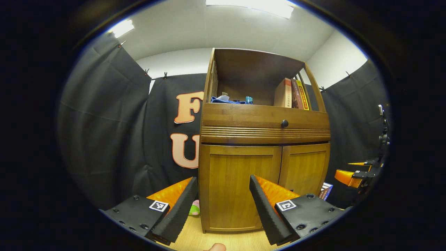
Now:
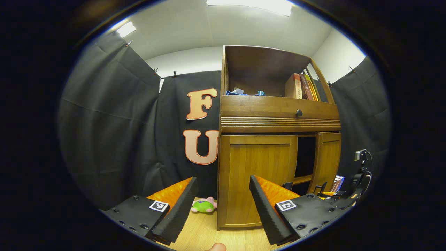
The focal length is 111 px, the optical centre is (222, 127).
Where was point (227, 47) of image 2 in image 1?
[217, 50]
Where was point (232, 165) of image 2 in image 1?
[212, 174]
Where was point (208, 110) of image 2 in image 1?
[196, 114]
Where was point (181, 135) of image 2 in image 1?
[169, 138]
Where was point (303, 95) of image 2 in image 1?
[293, 102]
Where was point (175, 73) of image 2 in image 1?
[165, 74]
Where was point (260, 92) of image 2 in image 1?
[247, 98]
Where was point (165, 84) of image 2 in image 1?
[155, 85]
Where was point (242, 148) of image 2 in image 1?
[222, 159]
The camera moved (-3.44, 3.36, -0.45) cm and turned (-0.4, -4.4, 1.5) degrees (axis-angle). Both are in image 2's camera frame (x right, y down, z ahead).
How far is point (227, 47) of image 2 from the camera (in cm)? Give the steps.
In image 1: (217, 50)
Lens distortion: too large to triangulate
Depth: about 50.5 cm
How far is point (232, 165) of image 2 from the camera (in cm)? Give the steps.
In image 1: (212, 174)
Lens distortion: too large to triangulate
Depth: about 33.8 cm
